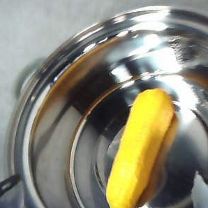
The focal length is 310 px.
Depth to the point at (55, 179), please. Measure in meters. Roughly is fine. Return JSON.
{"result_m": 0.32}
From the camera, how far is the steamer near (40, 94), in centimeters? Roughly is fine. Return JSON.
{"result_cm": 33}
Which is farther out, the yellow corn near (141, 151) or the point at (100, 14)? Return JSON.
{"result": "point at (100, 14)"}
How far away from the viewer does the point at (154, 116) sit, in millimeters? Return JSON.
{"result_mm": 315}
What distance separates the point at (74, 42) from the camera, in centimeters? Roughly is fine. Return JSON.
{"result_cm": 34}
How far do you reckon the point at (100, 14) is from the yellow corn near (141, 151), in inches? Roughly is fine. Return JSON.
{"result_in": 13}
